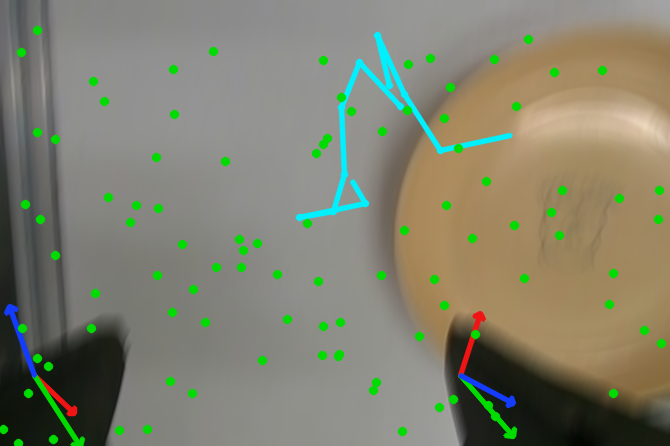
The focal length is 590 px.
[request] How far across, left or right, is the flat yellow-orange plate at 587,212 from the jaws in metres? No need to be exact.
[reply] 0.16 meters right
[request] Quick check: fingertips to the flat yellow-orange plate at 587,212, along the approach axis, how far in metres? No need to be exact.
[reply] 0.14 meters
